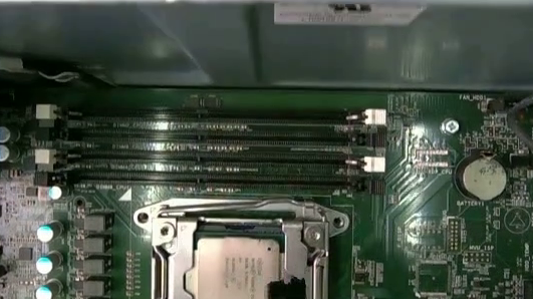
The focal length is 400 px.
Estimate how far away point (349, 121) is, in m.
0.187
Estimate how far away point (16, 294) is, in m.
0.194
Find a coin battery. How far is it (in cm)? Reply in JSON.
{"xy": [484, 177], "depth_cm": 18.2}
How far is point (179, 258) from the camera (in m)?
0.185
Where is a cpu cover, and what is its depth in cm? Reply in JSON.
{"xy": [168, 269], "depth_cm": 18.7}
